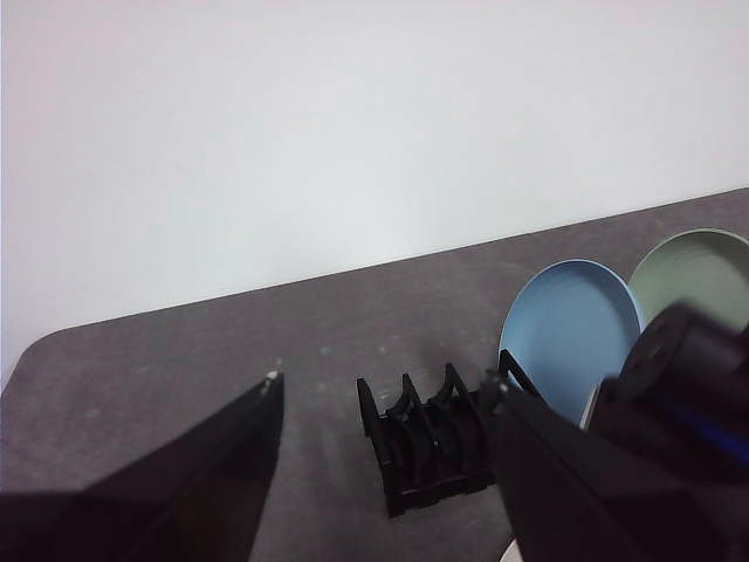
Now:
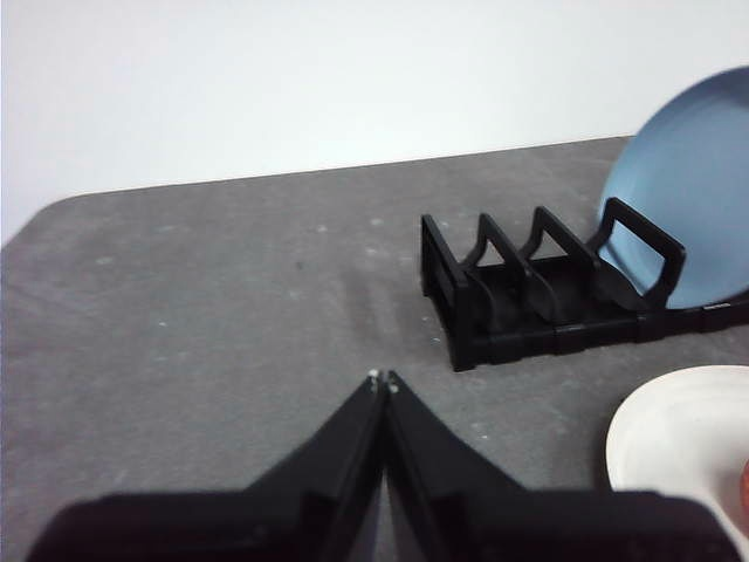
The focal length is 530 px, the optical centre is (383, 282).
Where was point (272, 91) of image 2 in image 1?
[226, 229]
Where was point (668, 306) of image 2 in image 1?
hidden
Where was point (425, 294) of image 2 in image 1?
[366, 434]
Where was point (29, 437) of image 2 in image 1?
out of view
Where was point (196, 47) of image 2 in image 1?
[155, 201]
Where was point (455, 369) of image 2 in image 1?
[390, 516]
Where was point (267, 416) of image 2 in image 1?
out of view
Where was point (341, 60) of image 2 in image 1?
[284, 198]
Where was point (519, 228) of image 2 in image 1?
[443, 351]
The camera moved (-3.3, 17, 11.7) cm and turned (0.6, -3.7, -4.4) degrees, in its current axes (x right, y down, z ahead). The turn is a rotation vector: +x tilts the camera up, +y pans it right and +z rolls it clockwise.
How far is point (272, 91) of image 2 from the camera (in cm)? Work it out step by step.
Match in image 1: (226, 229)
Lens distortion: small
Without the rotation = (226, 229) rotated by (-0.6, 3.7, 4.4) degrees = (267, 225)
Disparity in y = 225 - 91 = 134 px
Pixels from centre = 225 - 282 = -57 px
Depth = (focal length * move down - pixels from centre * move ahead) / disparity = (530 * 17 - (-57) * 11.7) / 134 = (9010 - (-666.9)) / 134 = 9676.9 / 134 = 72.2 cm
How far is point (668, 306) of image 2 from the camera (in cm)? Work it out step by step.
Match in image 1: hidden, so can't triangulate
Depth ≈ 41.2 cm
